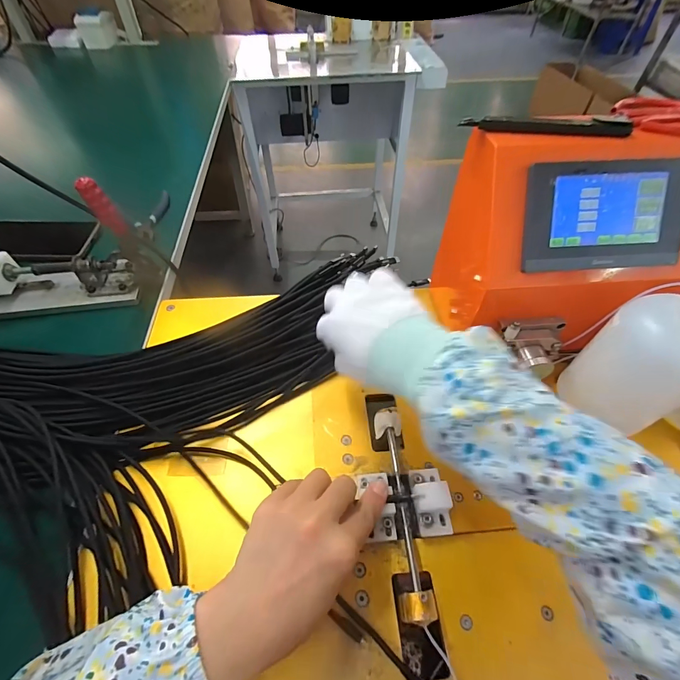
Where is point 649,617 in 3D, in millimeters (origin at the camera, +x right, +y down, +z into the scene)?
(139, 125, 159)

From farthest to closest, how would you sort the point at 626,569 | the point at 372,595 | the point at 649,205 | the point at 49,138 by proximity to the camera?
the point at 49,138
the point at 649,205
the point at 372,595
the point at 626,569

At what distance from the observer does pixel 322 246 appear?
177.7 cm

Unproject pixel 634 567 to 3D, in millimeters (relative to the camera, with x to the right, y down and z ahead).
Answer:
(137, 106, 165)

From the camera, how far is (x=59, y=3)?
115.7 centimetres

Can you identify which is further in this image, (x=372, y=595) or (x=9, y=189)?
(x=9, y=189)

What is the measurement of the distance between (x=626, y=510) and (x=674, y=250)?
0.260 m

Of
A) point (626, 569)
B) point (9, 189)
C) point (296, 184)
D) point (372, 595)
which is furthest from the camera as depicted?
point (296, 184)

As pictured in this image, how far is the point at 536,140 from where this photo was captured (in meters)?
0.275

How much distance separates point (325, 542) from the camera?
0.207m

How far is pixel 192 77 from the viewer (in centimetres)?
123.8

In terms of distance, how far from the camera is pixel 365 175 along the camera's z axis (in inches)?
89.79

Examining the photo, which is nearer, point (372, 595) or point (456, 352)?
point (456, 352)

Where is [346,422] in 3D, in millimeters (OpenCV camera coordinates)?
(6, 80, 345)

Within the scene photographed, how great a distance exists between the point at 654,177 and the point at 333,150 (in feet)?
7.173

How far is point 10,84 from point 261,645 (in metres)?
1.718

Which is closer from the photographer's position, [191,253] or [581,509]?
[581,509]

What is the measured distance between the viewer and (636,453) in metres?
0.181

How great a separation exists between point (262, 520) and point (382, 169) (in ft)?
5.327

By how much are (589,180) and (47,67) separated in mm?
1623

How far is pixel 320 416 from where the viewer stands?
13.69 inches

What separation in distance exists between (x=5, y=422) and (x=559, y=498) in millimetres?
422

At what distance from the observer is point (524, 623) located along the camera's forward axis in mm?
252
